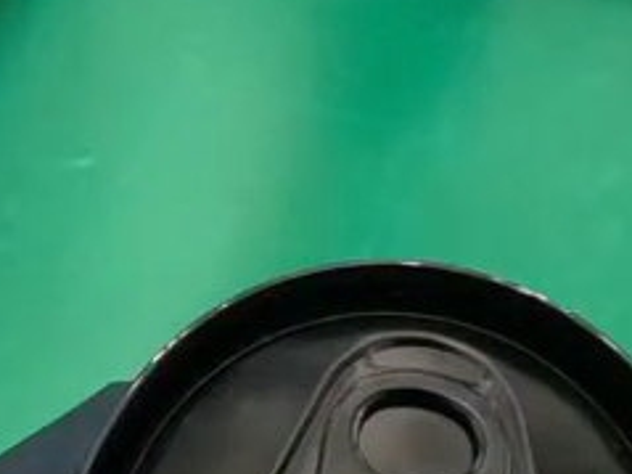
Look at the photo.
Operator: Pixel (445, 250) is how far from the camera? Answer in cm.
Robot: 28.2 centimetres
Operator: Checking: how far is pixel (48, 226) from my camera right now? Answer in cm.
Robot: 27.4 centimetres
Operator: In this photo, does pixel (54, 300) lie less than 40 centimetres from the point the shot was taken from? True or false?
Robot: true
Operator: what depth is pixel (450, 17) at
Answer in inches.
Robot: 13.4 inches
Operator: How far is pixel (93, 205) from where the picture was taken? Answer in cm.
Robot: 28.0 centimetres
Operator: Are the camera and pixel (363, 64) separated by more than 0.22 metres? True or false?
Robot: true
